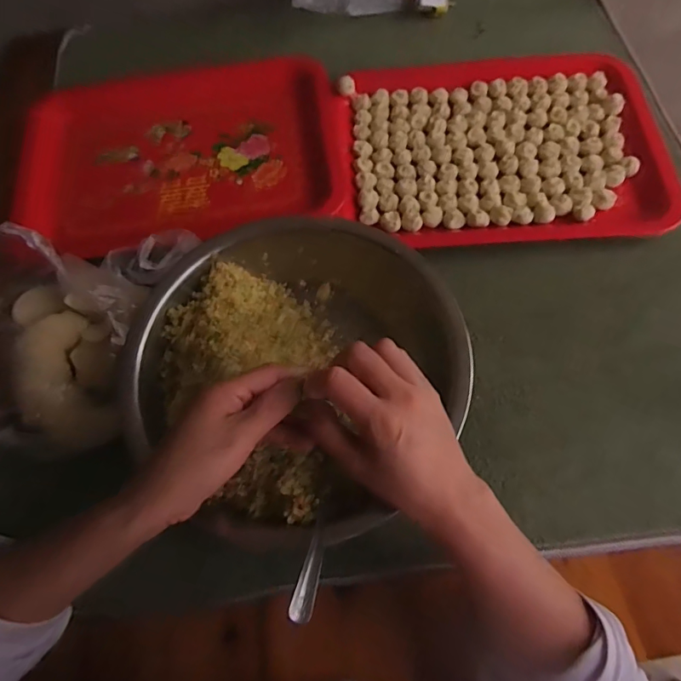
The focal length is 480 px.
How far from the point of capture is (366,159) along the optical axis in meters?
0.557

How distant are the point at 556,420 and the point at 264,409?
275 mm

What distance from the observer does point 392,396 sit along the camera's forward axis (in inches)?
11.95

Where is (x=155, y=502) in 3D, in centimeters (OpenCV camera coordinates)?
(-11.0, 9.6, 28.7)

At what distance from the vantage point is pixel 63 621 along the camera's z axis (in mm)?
325

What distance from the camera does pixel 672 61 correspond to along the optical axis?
34.90 inches

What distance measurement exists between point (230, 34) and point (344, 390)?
61.5 centimetres

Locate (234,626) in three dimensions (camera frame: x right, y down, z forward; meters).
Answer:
(-0.087, 0.234, 0.395)

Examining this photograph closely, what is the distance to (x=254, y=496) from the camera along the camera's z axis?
0.373m

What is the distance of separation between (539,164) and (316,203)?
0.254m

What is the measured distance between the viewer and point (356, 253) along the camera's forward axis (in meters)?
0.473

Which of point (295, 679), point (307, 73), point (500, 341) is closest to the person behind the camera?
point (295, 679)

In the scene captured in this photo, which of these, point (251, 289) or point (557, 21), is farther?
point (557, 21)

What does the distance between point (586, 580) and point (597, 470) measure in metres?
0.090

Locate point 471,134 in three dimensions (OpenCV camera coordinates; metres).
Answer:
(0.153, -0.240, 0.565)

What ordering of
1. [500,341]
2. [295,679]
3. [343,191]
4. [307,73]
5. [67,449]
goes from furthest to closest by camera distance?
[307,73] → [343,191] → [500,341] → [67,449] → [295,679]

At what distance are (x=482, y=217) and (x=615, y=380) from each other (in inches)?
8.19

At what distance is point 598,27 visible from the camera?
646 mm

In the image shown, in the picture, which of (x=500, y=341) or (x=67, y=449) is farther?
(x=500, y=341)

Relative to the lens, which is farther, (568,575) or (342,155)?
(342,155)

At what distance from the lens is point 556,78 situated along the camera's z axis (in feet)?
1.917

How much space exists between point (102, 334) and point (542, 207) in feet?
1.544

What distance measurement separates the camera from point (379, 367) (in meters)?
0.312
